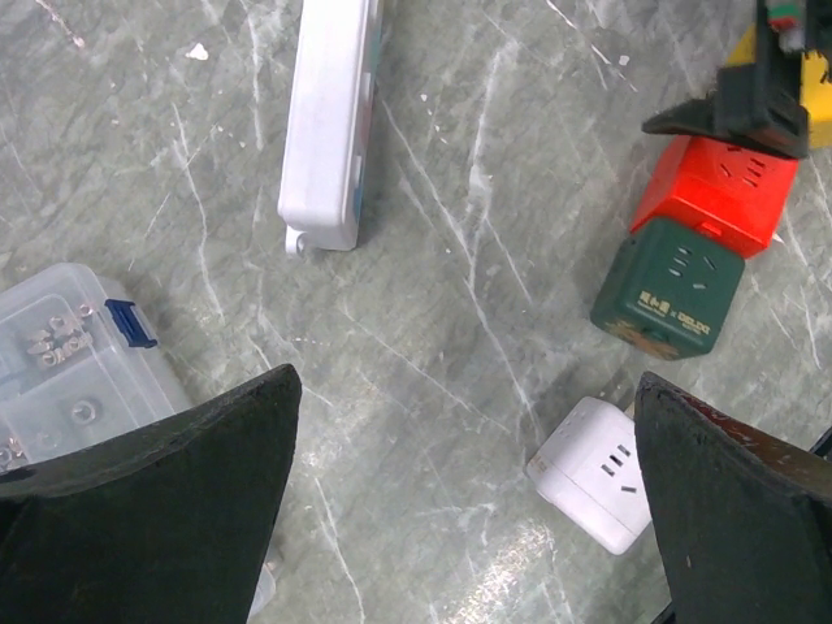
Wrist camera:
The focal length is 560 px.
- Is the red cube at pixel (719, 187) lost if only the left half of the frame is kept?
A. yes
B. no
- A
- For someone standing behind the camera and looking the same way, is the red cube at pixel (719, 187) to their right or left?
A. right
B. left
- A
